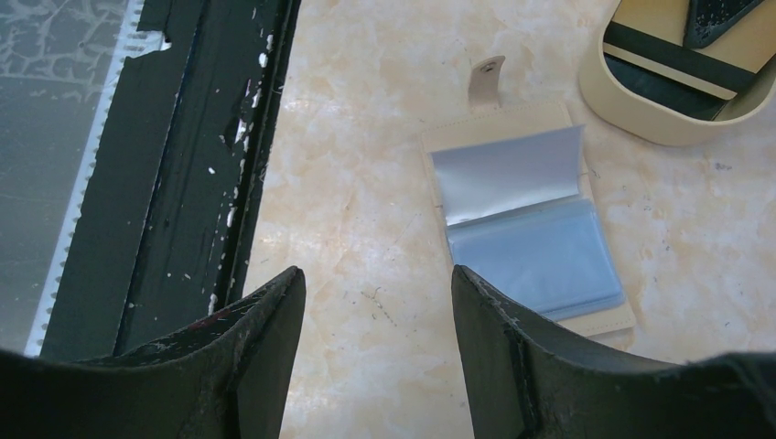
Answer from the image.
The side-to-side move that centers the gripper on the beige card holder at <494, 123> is 79 millimeters to the right.
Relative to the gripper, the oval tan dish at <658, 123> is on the right.
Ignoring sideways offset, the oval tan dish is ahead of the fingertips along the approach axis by 123 millimeters.
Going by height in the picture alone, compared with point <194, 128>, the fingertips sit lower.
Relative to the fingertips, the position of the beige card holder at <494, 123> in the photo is higher.
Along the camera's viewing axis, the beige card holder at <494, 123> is 279 millimeters out.
